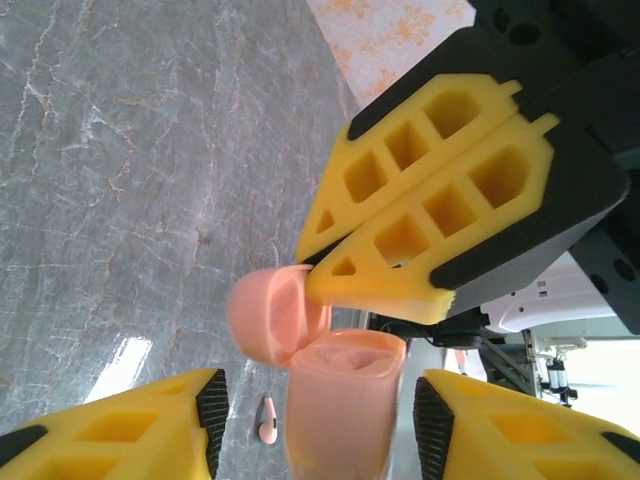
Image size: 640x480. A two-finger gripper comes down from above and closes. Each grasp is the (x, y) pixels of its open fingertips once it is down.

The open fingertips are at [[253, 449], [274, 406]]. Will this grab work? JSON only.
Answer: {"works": false, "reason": "slips"}

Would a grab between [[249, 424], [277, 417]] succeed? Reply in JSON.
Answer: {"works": true}

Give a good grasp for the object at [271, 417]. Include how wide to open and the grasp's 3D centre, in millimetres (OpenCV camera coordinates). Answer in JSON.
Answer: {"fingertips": [[249, 421], [279, 421]], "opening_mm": 38, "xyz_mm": [-39, 140, 303]}

